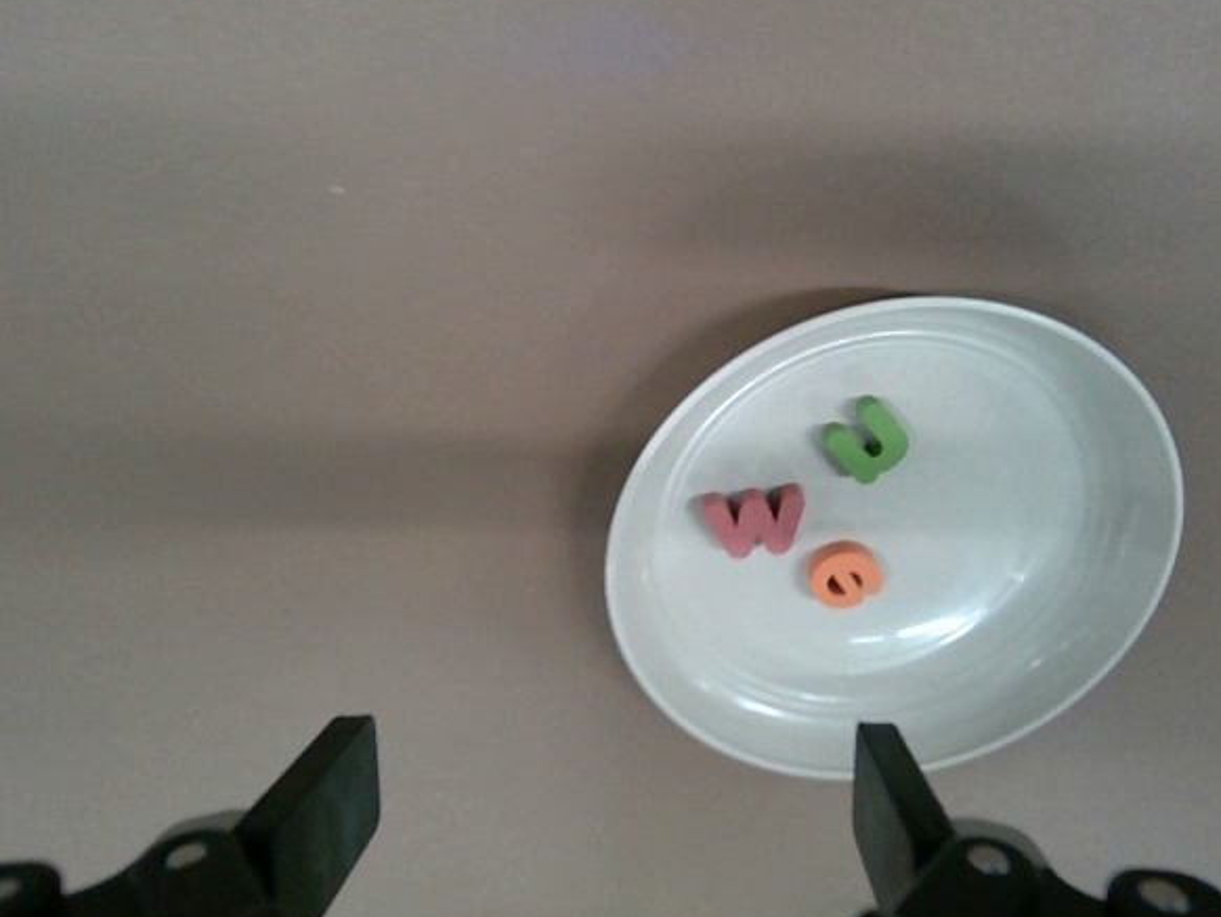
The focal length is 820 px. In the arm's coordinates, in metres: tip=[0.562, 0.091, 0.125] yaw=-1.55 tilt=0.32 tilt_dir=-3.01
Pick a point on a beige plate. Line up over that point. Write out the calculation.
Beige plate: at (1091, 630)
Spot straight below the gripper: (626, 487)
Error right in the image: about 0.173 m
Error up in the image: about -0.070 m
Image right, in the arm's axes = (cos(yaw), sin(yaw)) = (cos(-1.55), sin(-1.55)) = (0.021, -1.000)
Image up, in the arm's axes = (-sin(yaw), cos(yaw)) = (1.000, 0.021)
Move = error right * image right + error up * image up = 0.173 * (0.021, -1.000) + (-0.070) * (1.000, 0.021) = (-0.066, -0.174) m
Goal = tip + move = (0.562, 0.091) + (-0.066, -0.174) = (0.496, -0.083) m
Distance to move = sqrt((-0.066)^2 + (-0.174)^2) = 0.186 m
Already lined up (within 0.02 m)? 0.186 >= 0.02, so no
